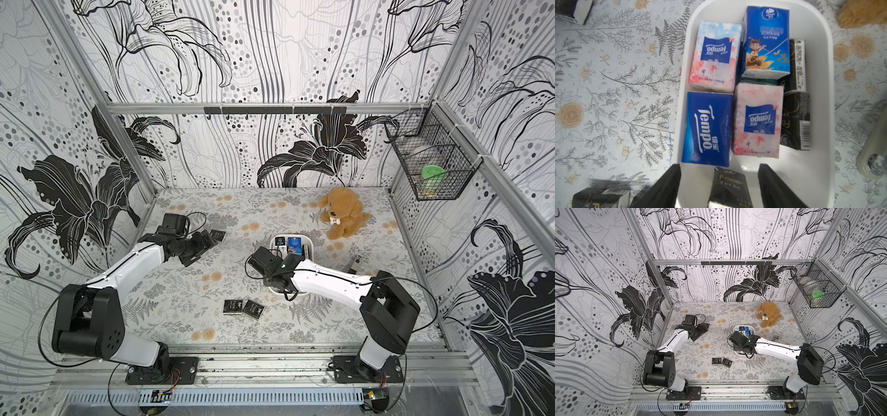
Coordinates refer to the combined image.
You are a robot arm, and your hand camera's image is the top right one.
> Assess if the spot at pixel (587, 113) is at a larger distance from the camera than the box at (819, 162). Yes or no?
yes
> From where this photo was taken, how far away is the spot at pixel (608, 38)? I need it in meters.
about 0.198 m
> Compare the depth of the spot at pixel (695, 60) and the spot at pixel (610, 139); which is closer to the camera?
the spot at pixel (695, 60)
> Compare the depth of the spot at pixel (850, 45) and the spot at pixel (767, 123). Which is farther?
the spot at pixel (850, 45)
